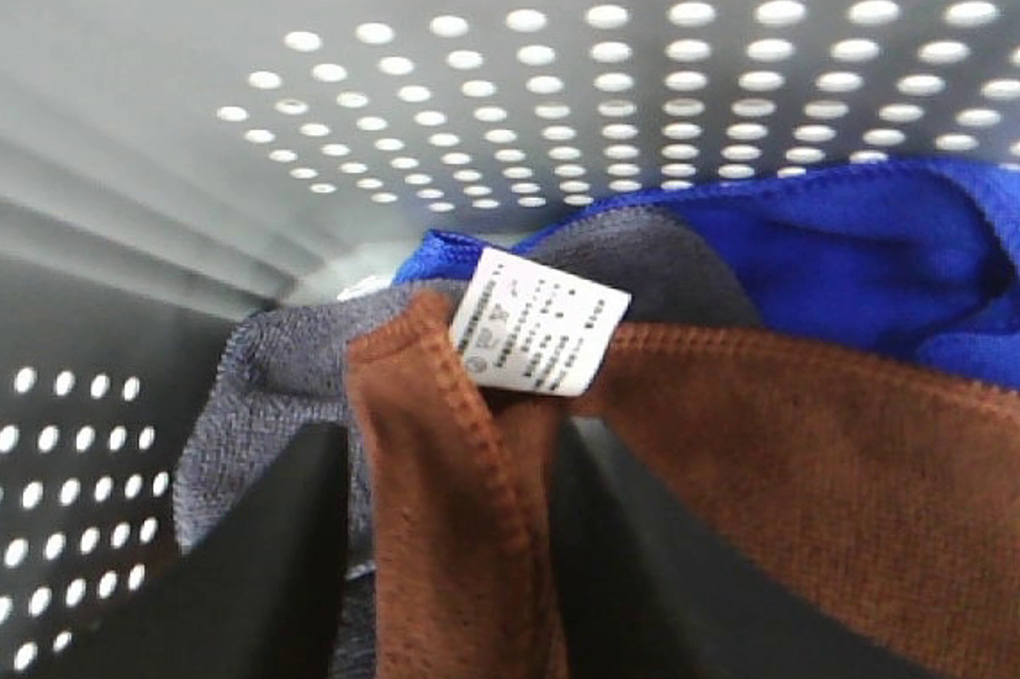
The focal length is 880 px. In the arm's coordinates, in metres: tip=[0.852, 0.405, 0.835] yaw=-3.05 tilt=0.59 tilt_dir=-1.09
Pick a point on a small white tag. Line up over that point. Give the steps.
Small white tag: at (539, 323)
Where the gripper would land: (445, 484)
Gap right in the image ≈ 0.009 m
Gap up in the image ≈ 0.024 m
Image right, in the arm's axes = (cos(yaw), sin(yaw)) = (cos(-3.05), sin(-3.05)) = (-0.996, -0.091)
Image up, in the arm's axes = (-sin(yaw), cos(yaw)) = (0.091, -0.996)
Move = gap right · image right + gap up · image up = 0.009 · (-0.996, -0.091) + 0.024 · (0.091, -0.996) = (-0.007, -0.025) m
Target = tip + move = (0.852, 0.405) + (-0.007, -0.025) = (0.845, 0.380) m
Length of the move = √((-0.007)² + (-0.025)²) = 0.026 m
Lined up to begin with (within 0.02 m)? 0.026 ≥ 0.02, so no
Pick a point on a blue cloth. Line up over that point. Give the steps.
Blue cloth: at (842, 246)
Where the gripper would land: (445, 484)
Gap right in the image ≈ 0.064 m
Gap up in the image ≈ 0.042 m
Image right, in the arm's axes = (cos(yaw), sin(yaw)) = (cos(-3.05), sin(-3.05)) = (-0.996, -0.091)
Image up, in the arm's axes = (-sin(yaw), cos(yaw)) = (0.091, -0.996)
Move = gap right · image right + gap up · image up = 0.064 · (-0.996, -0.091) + 0.042 · (0.091, -0.996) = (-0.060, -0.048) m
Target = tip + move = (0.852, 0.405) + (-0.060, -0.048) = (0.792, 0.357) m
Length of the move = √((-0.060)² + (-0.048)²) = 0.077 m
Lined up to begin with (within 0.02 m)? 0.077 ≥ 0.02, so no
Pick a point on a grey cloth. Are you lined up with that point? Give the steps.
Grey cloth: at (264, 400)
Where the gripper would land: (445, 484)
Gap right in the image ≈ -0.049 m
Gap up in the image ≈ 0.012 m
Image right, in the arm's axes = (cos(yaw), sin(yaw)) = (cos(-3.05), sin(-3.05)) = (-0.996, -0.091)
Image up, in the arm's axes = (-sin(yaw), cos(yaw)) = (0.091, -0.996)
Move = gap right · image right + gap up · image up = -0.049 · (-0.996, -0.091) + 0.012 · (0.091, -0.996) = (0.050, -0.007) m
Target = tip + move = (0.852, 0.405) + (0.050, -0.007) = (0.902, 0.398) m
Length of the move = √(0.050² + (-0.007)²) = 0.050 m
Lined up (within 0.02 m)? 0.050 ≥ 0.02, so no
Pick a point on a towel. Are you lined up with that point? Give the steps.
Towel: at (737, 487)
Where the gripper would land: (445, 484)
Gap right in the image ≈ 0.040 m
Gap up in the image ≈ -0.001 m
Image right, in the arm's axes = (cos(yaw), sin(yaw)) = (cos(-3.05), sin(-3.05)) = (-0.996, -0.091)
Image up, in the arm's axes = (-sin(yaw), cos(yaw)) = (0.091, -0.996)
Move = gap right · image right + gap up · image up = 0.040 · (-0.996, -0.091) + (-0.001) · (0.091, -0.996) = (-0.040, -0.003) m
Target = tip + move = (0.852, 0.405) + (-0.040, -0.003) = (0.812, 0.402) m
Length of the move = √((-0.040)² + (-0.003)²) = 0.040 m
Lined up (within 0.02 m)? 0.040 ≥ 0.02, so no
